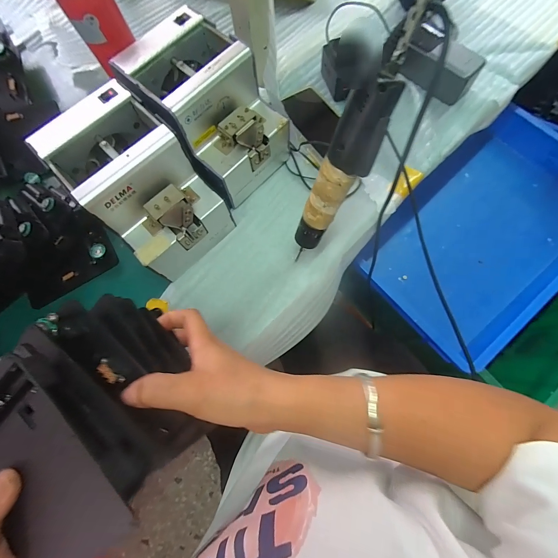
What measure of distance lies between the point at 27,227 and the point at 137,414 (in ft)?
1.083

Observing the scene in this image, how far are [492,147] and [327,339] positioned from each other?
0.671 metres

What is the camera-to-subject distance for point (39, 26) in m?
0.550

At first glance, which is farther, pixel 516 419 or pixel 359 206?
pixel 359 206

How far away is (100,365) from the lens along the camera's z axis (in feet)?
0.706

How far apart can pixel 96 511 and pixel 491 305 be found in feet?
2.419

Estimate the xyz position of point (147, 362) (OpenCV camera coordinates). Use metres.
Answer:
(-0.106, 0.067, 0.230)

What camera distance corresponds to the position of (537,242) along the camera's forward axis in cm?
64.1

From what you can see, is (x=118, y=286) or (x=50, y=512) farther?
(x=118, y=286)

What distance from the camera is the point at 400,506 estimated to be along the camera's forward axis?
187 millimetres

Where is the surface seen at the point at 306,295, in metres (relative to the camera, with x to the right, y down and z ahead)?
(0.038, 0.023, 0.399)

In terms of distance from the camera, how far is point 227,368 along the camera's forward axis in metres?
0.229

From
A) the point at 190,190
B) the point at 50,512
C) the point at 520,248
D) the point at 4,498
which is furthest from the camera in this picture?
the point at 520,248

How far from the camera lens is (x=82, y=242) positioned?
1.362ft

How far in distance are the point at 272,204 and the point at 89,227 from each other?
26.7 centimetres

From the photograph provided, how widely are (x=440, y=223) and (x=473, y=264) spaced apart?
0.117 metres

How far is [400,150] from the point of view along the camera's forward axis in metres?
0.442

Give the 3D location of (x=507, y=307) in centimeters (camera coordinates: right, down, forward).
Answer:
(47.0, 5.9, 59.1)

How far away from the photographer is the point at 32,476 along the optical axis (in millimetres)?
209

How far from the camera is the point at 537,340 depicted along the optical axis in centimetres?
75.5

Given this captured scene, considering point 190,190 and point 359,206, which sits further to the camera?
point 359,206

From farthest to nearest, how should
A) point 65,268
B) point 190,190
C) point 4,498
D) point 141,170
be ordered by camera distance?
point 65,268
point 190,190
point 141,170
point 4,498

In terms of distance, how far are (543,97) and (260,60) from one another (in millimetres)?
1108
